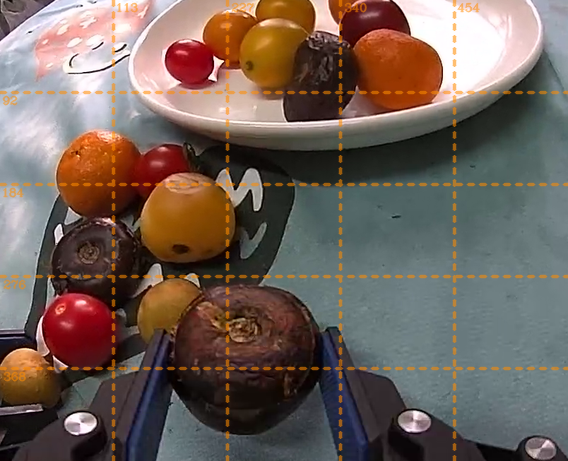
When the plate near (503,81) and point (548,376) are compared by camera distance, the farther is the plate near (503,81).
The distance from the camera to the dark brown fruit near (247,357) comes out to 4.1 inches.
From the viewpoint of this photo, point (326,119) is 7.5 inches away.
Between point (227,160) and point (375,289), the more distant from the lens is point (227,160).
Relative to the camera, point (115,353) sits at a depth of 6.3 inches.
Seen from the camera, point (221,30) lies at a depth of 9.7 inches.
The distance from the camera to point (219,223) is 6.6 inches.
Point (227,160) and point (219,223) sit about 2.0 inches from each other.
